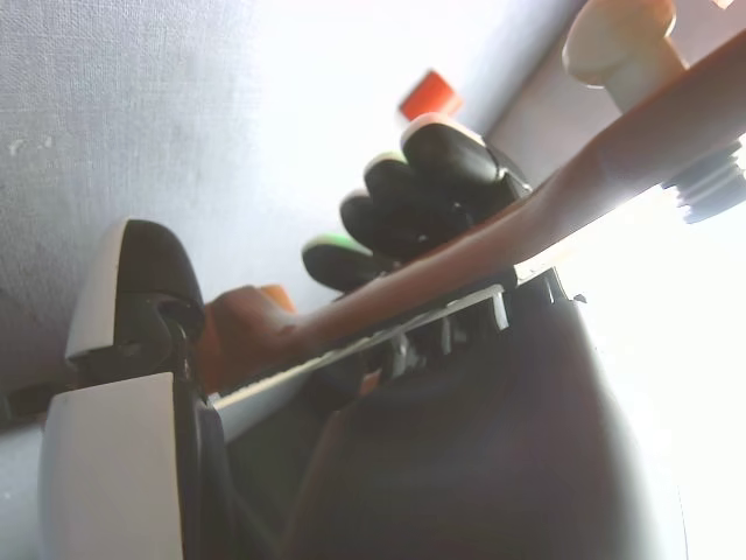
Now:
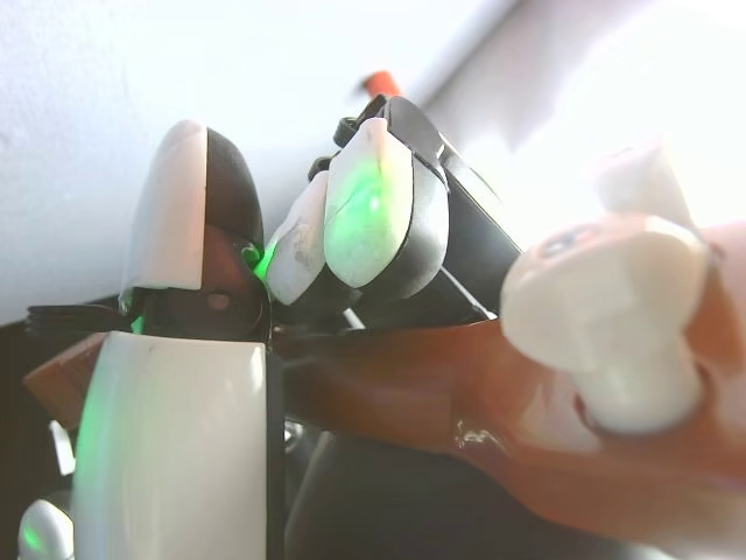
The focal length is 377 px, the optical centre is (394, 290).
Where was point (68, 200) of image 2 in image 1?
[6, 507]
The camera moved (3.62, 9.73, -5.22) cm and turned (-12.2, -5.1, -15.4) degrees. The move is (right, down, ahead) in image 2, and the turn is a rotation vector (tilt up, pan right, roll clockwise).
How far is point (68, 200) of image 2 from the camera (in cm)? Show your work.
Same point in image 1: (6, 507)
Lens distortion: too large to triangulate
Estimated depth ≈ 32.8 cm
